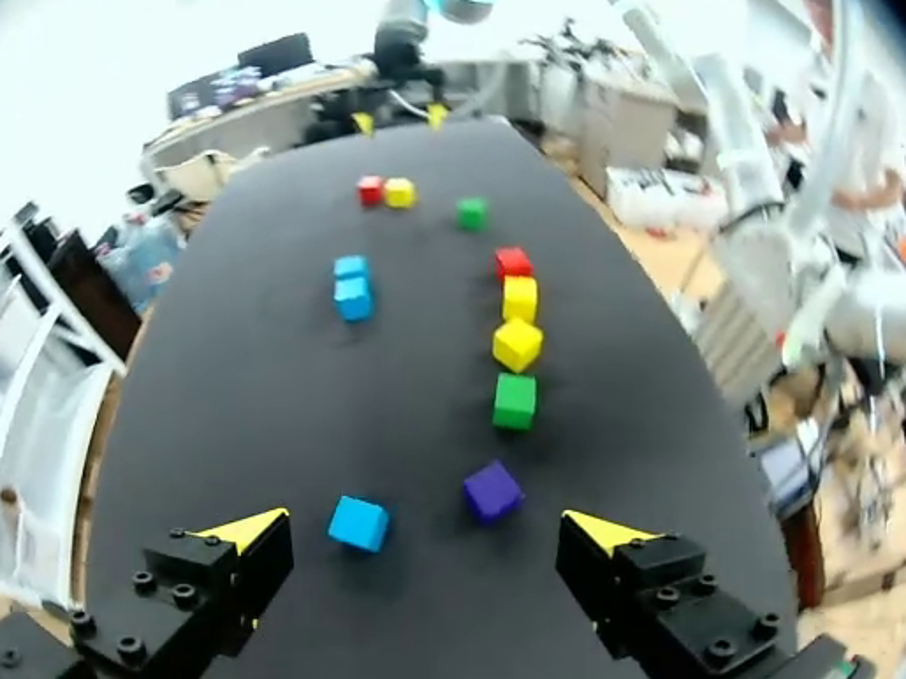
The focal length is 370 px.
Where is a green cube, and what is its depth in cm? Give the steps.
Pixel: (514, 408)
Opposite edges: (512, 427), (518, 375)
Span in pixels = sqrt((518 - 512)**2 + (427 - 375)**2) = 52 px
True span ~ 4.1 cm
Depth = focal length * true span / span in pixels = 370 * 4.1 / 52 = 29.2 cm
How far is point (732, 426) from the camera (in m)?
0.26
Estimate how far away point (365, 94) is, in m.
0.41
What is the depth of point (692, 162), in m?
1.59
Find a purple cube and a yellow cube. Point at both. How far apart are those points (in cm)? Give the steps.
Purple cube: pixel (495, 495), depth ~ 23.5 cm
Yellow cube: pixel (518, 342), depth ~ 30.5 cm
Difference across the image ~ 11.3 cm
Depth difference = 30.5 - 23.5 = 7.0 cm
Distance = sqrt(difference across the image**2 + depth difference**2) = sqrt(11.3**2 + 7.0**2) = 13.3 cm
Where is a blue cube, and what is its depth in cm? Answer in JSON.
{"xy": [358, 523], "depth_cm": 23.3}
